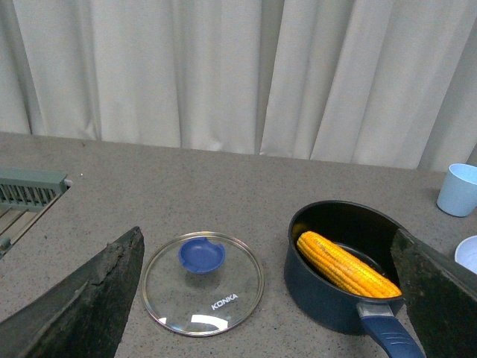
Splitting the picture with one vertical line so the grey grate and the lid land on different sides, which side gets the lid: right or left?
right

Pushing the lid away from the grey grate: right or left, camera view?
right

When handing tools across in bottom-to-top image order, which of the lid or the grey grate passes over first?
the lid

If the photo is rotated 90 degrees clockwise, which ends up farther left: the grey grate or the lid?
the lid

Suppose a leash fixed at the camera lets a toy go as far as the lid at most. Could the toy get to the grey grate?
no

